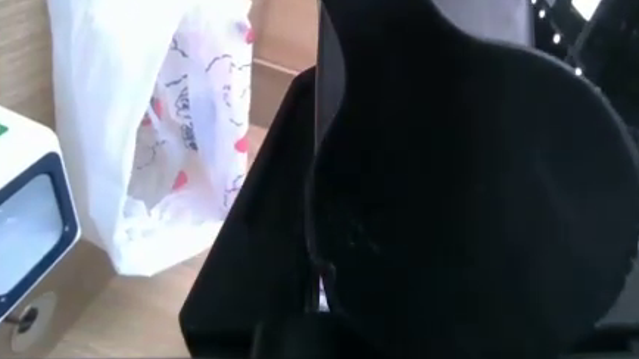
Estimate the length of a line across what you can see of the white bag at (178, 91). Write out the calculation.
Physical size ≈ 17.2 cm
Opposite edges: (55, 91), (249, 91)
Size in the image = 249 − 55 = 194 px
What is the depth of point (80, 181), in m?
0.38
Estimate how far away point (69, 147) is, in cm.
37.6
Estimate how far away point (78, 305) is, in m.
0.56
